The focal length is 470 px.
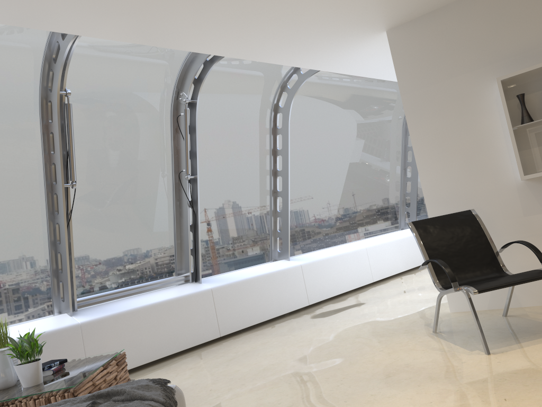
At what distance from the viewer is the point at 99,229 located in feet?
16.7

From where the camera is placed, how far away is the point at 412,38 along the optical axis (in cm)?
467

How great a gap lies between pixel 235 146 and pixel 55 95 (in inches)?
96.7

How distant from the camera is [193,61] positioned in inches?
205

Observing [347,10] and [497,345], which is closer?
[497,345]

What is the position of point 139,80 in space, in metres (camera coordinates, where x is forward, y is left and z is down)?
(5.11, 1.43, -1.34)

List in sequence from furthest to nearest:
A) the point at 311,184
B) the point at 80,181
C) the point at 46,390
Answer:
the point at 311,184 > the point at 80,181 > the point at 46,390

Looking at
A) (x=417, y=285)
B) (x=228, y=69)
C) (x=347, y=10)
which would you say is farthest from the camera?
(x=417, y=285)

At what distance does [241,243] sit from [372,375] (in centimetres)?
353

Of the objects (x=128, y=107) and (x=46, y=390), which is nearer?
(x=46, y=390)

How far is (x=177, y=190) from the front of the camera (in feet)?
18.6

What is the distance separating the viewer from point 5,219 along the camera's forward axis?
4449 mm

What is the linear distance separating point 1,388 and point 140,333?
1806mm

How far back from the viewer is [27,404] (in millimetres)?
2807

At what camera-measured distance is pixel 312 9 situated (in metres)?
4.02

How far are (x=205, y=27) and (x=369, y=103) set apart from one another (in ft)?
15.3

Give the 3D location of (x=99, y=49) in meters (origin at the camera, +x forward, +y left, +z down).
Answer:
(4.57, 1.67, -1.50)

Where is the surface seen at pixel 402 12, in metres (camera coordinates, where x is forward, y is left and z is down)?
(4.45, -1.25, -1.81)

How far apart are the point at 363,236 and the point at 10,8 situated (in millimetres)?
6588

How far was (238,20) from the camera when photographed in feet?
13.0

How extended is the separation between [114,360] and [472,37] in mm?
4169

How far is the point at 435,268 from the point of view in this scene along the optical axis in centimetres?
386

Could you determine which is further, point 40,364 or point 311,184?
point 311,184
